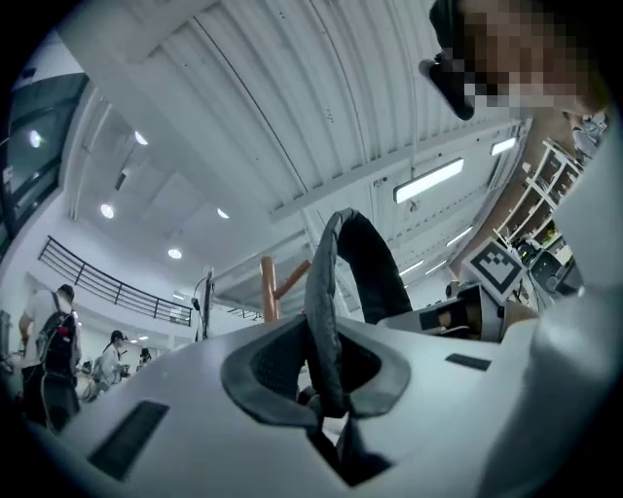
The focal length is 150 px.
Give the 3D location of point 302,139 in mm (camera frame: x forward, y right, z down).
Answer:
(1084, -75, -918)

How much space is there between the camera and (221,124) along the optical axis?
2.578ft

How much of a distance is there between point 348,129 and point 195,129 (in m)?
1.252

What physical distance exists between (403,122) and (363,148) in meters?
0.551

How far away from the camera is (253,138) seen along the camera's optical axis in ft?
3.154

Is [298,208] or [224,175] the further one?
[298,208]

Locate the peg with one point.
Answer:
(290, 277)

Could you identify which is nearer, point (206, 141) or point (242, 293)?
point (242, 293)

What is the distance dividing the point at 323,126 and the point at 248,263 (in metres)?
1.236

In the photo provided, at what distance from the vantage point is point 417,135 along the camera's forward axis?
4.078 feet

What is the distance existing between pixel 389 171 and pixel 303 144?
94.3cm

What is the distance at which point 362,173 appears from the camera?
1.377m

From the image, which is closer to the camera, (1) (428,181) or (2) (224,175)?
(2) (224,175)

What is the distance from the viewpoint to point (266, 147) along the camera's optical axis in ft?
3.449

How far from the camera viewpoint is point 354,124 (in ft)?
3.490

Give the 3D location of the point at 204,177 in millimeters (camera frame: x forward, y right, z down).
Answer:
(886, -782, -517)

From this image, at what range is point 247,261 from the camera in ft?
1.878

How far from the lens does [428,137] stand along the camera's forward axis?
1.278 meters
